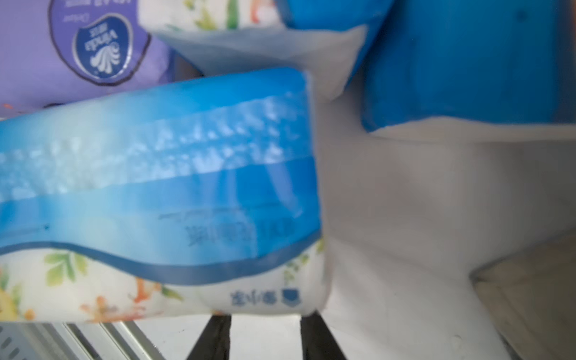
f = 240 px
How far away does the surface at (266, 329) sit from the point where this was shot? In meters, please. Just the number.
=> 0.166
Is the surface at (30, 354) further back in the scene than the surface at (308, 30)? (Y/N)
=> Y
In this image, which is closer: the surface at (532, 324) or the surface at (11, 40)?
=> surface at (11, 40)
The surface at (88, 240): less than 0.14 m from camera? (Y/N)
=> Y
If you stretched a string from the surface at (342, 278) straight to the surface at (266, 329), how long would it be? In meters, please. Just the number.
=> 0.064
How far would I have to move to get from the surface at (11, 40) to the surface at (532, 324) in a straight line? In meters, please. Just the number.
=> 0.292
